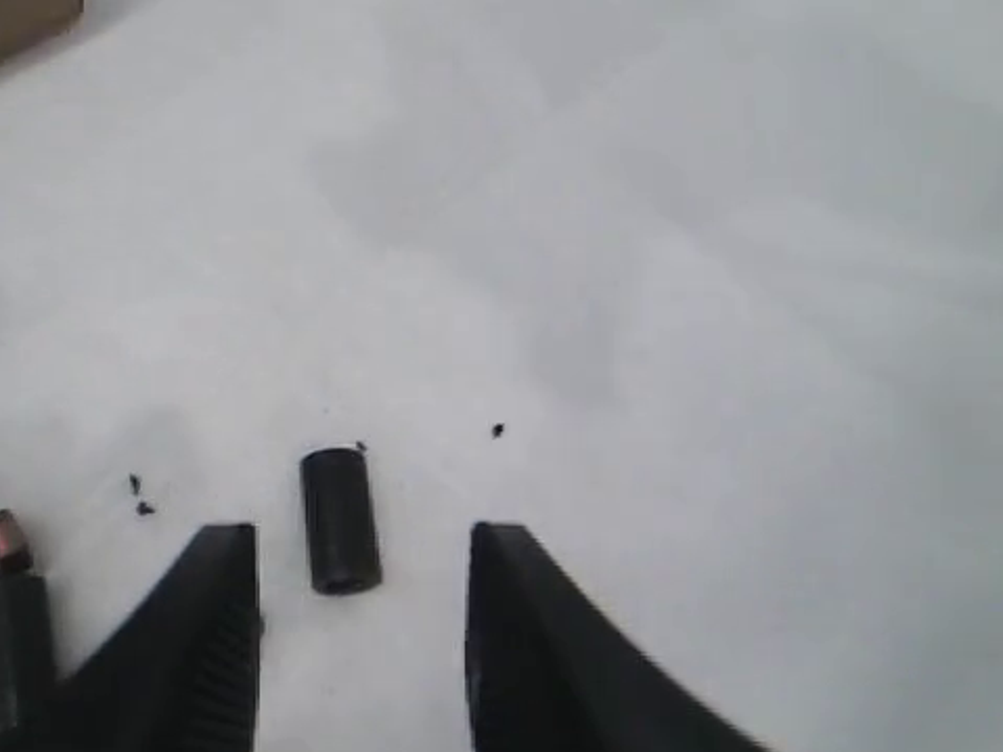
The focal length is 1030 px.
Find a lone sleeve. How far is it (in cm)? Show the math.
Pixel: (338, 522)
Opposite edges: (330, 448), (348, 594)
Size in pixels = sqrt((348 - 330)^2 + (594 - 448)^2) = 147 px
Actual size ≈ 3.6 cm
Distance from the camera = focal length * actual size / size in pixels = 1030 * 3.6 / 147 = 25.2 cm
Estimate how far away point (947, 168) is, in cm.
40.8
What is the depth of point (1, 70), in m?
0.308
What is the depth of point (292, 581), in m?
0.257
